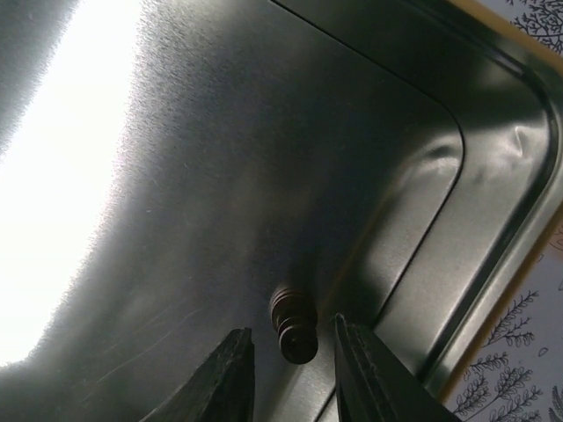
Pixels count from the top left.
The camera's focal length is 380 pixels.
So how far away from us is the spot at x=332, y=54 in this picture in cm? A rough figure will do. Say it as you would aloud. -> twelve centimetres
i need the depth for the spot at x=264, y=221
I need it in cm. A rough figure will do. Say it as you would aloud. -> twelve centimetres
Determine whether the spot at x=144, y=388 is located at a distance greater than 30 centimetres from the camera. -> nope
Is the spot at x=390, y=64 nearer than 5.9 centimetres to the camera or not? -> nope
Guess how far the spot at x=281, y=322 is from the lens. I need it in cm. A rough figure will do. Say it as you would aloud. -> twelve centimetres
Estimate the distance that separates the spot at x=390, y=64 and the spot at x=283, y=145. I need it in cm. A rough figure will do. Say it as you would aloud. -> four centimetres
